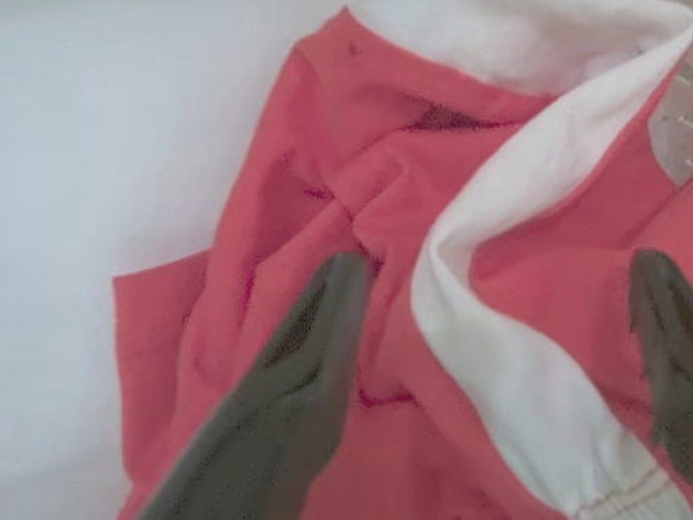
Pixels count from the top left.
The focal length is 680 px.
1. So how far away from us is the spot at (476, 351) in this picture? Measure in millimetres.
127mm
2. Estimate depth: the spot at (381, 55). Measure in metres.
0.155m
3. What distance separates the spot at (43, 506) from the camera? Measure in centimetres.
20.2cm
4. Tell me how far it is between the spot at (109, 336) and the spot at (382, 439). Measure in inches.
3.2in
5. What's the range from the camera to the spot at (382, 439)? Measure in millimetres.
149mm
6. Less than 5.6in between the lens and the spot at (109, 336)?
no
